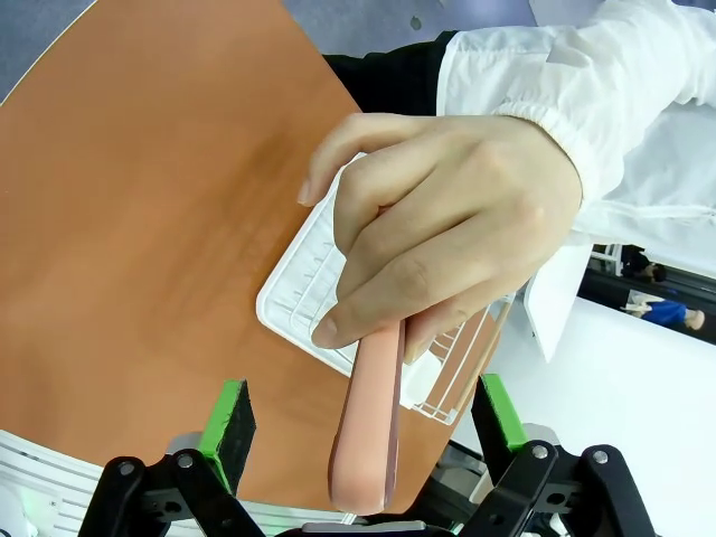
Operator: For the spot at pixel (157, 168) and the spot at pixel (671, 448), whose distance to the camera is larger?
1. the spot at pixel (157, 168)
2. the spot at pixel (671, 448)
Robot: 2
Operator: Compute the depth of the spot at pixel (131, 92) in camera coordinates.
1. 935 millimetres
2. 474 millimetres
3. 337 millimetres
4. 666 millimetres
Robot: 3
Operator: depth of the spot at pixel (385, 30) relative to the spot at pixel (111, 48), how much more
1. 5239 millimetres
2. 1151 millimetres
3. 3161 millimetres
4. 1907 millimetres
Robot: 2
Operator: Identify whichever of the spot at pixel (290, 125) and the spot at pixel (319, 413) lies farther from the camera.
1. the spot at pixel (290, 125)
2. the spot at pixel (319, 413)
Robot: 2
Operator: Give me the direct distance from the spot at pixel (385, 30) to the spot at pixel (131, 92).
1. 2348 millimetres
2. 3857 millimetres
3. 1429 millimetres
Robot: 3
